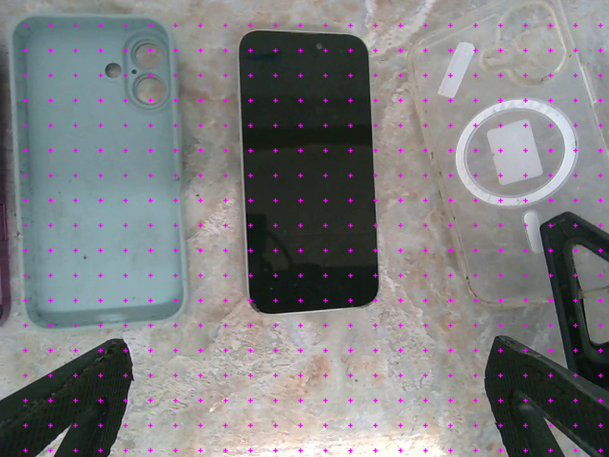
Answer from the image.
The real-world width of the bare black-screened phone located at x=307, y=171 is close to 6.9 centimetres.
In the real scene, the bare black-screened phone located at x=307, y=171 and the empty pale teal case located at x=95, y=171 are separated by 10.5 centimetres, point to point.
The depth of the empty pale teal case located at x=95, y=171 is 18.4 centimetres.
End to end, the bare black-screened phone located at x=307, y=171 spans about 14.5 centimetres.
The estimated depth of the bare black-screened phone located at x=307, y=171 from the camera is 19.4 centimetres.
